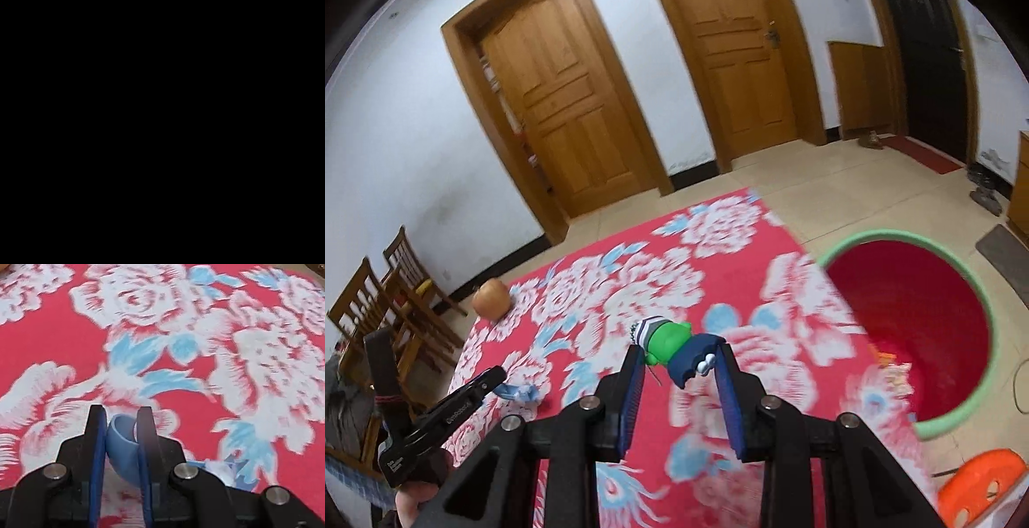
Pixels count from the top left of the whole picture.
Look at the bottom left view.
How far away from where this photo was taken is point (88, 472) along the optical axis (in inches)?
3.05

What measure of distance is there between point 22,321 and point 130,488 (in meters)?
0.138

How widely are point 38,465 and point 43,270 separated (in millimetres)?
177

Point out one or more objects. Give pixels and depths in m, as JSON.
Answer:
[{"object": "blue scrap", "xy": [121, 445], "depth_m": 0.110}]

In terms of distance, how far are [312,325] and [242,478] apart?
230 millimetres

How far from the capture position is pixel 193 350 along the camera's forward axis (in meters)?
0.225

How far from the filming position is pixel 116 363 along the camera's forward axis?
19.6 centimetres

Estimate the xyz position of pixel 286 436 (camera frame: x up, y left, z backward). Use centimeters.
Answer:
(-3.3, -9.2, -20.5)

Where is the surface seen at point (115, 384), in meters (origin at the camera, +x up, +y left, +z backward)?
(0.007, 0.030, -0.186)

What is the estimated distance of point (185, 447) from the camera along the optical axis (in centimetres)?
17.6

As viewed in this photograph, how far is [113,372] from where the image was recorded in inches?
7.51

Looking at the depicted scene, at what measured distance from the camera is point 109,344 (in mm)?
204

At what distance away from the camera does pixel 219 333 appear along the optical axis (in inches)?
9.77

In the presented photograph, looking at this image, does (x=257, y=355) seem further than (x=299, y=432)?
Yes

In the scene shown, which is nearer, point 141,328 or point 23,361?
point 23,361

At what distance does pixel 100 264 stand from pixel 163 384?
14.3 cm

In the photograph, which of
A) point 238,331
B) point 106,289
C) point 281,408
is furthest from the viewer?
point 238,331

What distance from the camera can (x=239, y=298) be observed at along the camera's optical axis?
0.961 feet
